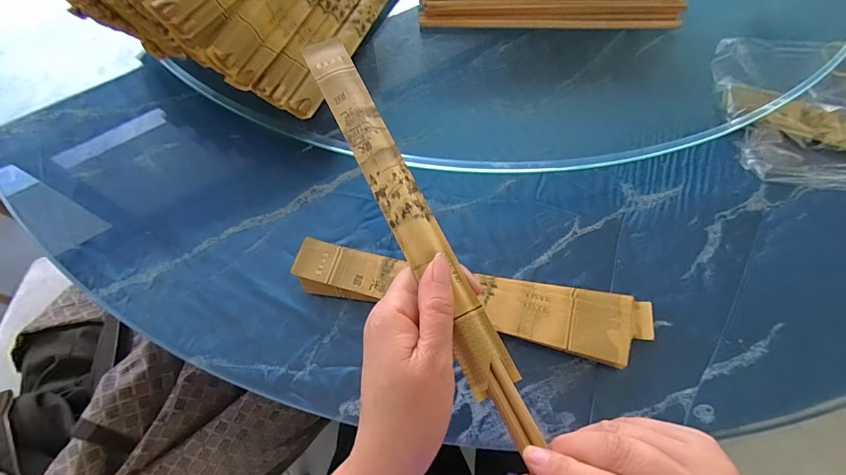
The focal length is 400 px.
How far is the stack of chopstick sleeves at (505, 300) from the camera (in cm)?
31.9
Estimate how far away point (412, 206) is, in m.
0.253
